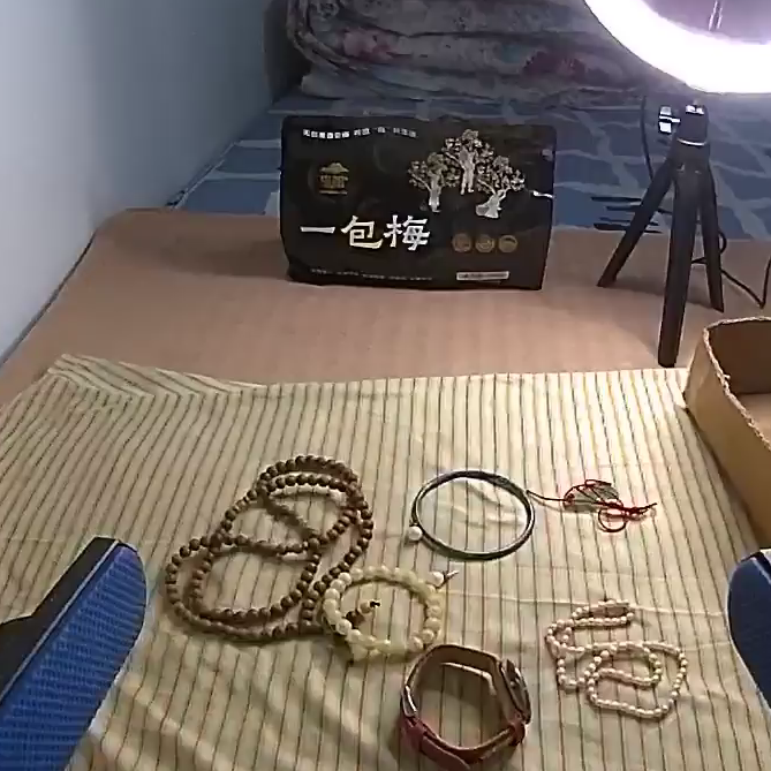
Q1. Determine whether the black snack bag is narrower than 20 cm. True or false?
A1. True.

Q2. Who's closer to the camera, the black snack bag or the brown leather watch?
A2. The brown leather watch.

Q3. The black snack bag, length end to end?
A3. 23.1 cm.

